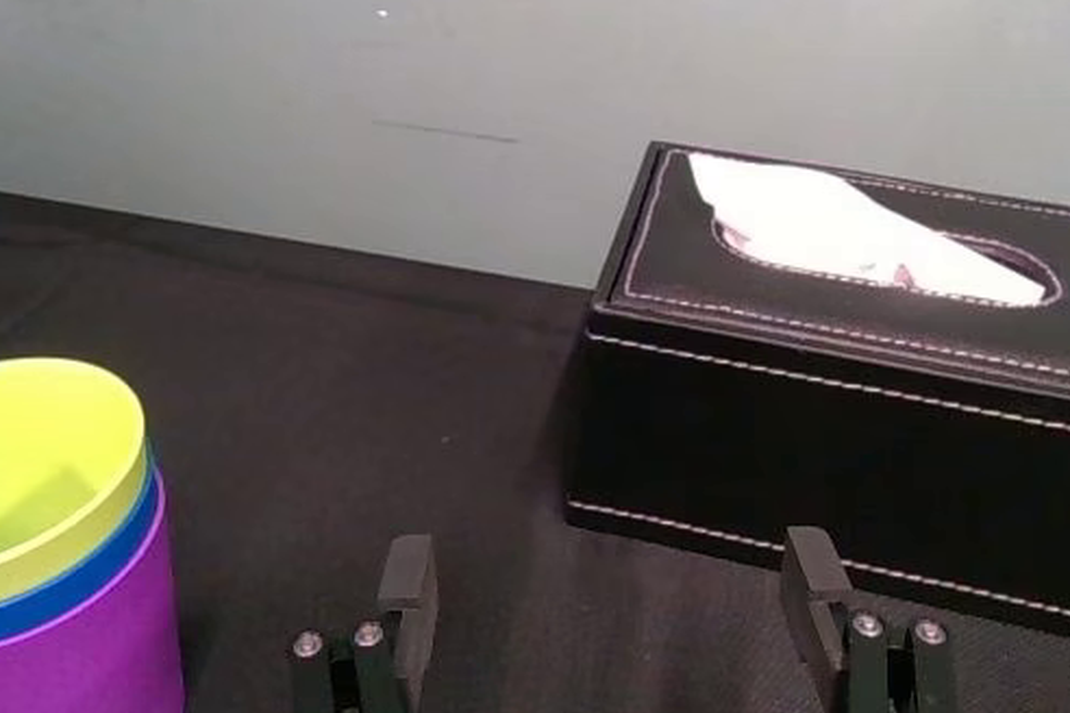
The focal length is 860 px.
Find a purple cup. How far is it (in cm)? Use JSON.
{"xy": [70, 705], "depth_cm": 18.9}
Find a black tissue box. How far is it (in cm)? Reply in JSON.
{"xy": [1031, 466], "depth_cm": 24.5}
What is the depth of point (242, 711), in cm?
24.1
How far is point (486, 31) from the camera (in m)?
0.634
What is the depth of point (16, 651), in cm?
16.9
